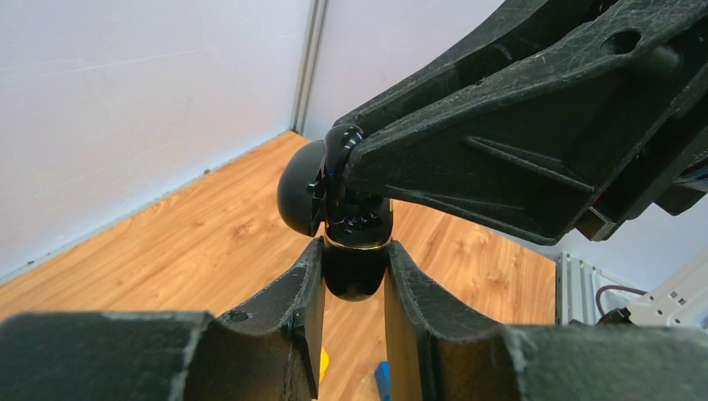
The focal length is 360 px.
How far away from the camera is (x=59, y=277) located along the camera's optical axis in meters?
0.47

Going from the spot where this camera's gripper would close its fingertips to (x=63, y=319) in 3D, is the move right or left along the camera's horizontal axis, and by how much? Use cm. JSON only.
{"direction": "left", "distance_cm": 2.7}

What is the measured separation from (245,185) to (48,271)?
0.33 m

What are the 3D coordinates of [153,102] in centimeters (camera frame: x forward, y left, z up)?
(55.0, 31.9, 15.6)

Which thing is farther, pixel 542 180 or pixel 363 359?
pixel 363 359

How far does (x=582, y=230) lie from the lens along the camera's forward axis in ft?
0.43

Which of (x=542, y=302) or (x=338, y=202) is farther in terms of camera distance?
(x=542, y=302)

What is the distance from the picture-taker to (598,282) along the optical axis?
774mm

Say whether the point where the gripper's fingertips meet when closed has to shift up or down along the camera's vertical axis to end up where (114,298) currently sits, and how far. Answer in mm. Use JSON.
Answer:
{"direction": "down", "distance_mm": 108}

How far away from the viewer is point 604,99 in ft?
0.35

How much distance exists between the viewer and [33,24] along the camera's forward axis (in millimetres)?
379

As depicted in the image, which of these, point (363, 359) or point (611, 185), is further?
point (363, 359)

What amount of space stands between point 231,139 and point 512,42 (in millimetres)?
723

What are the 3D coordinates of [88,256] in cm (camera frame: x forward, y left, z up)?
(50.7, 38.7, -7.6)

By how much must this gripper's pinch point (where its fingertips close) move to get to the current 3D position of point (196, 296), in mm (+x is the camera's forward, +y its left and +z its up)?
(356, 229, -113)

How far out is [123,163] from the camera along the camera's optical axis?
550 millimetres

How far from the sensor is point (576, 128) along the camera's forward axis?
0.365 ft

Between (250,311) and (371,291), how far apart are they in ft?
0.19

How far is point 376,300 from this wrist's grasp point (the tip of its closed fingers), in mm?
454

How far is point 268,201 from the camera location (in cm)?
70.0

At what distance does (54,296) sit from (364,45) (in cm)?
71.2

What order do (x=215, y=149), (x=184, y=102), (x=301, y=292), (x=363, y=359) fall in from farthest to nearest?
(x=215, y=149)
(x=184, y=102)
(x=363, y=359)
(x=301, y=292)

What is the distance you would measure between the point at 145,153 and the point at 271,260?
0.27 m

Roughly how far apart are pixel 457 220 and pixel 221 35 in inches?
23.41

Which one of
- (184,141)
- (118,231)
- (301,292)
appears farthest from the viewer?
(184,141)

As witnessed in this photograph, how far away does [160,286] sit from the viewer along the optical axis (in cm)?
50.1

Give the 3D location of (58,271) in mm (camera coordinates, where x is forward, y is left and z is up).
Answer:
(478, 404, -91)
